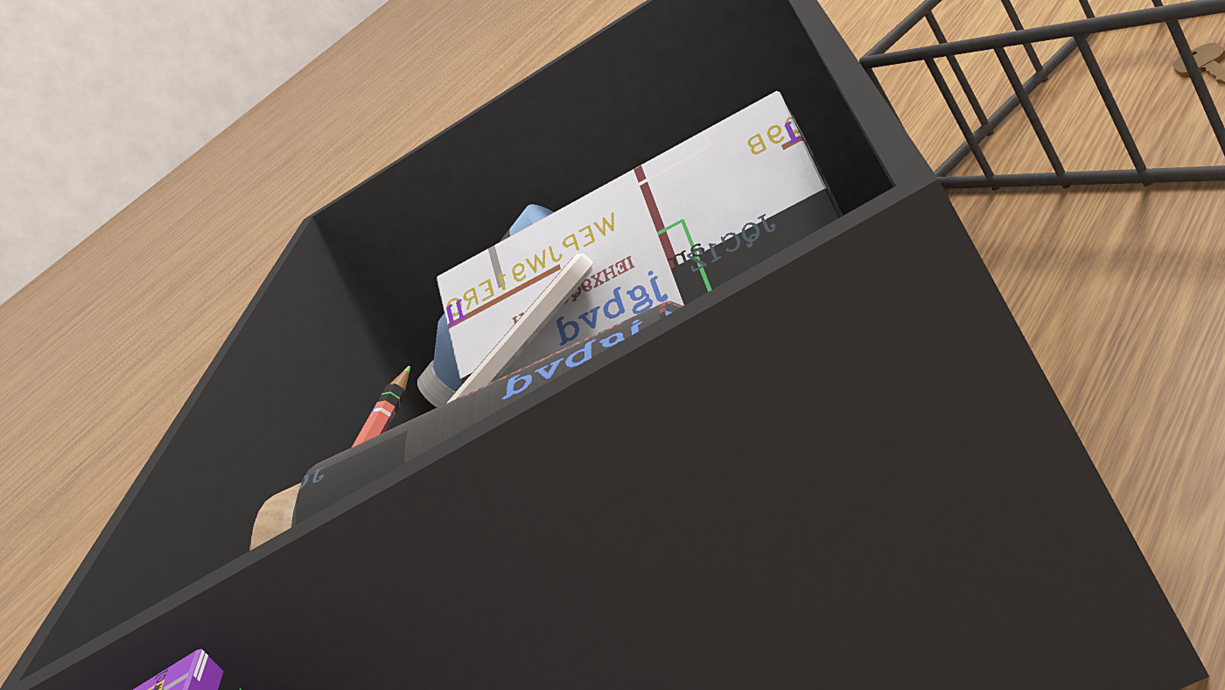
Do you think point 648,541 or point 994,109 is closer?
point 648,541

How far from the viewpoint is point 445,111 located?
1816 millimetres

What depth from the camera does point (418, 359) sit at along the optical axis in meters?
0.743

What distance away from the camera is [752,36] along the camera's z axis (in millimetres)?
664

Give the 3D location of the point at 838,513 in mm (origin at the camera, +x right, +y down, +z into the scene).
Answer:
(59, 44, 329)

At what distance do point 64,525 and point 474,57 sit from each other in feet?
3.762

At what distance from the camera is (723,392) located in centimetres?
31.3

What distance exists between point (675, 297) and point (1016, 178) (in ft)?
0.799

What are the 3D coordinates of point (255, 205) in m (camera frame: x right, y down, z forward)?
(-0.601, -0.235, 2.140)

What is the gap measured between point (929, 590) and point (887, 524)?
0.082 feet

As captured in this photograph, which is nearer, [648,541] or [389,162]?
[648,541]

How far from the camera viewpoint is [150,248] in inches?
97.83

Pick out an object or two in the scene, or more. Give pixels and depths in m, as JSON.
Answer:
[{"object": "key", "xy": [1205, 61], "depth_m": 0.633}]

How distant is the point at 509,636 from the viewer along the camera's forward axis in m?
0.347

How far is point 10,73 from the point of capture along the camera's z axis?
3407 millimetres

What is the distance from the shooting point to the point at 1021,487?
1.065 feet

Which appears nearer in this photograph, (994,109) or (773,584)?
(773,584)

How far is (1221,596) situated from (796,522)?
13.9 cm
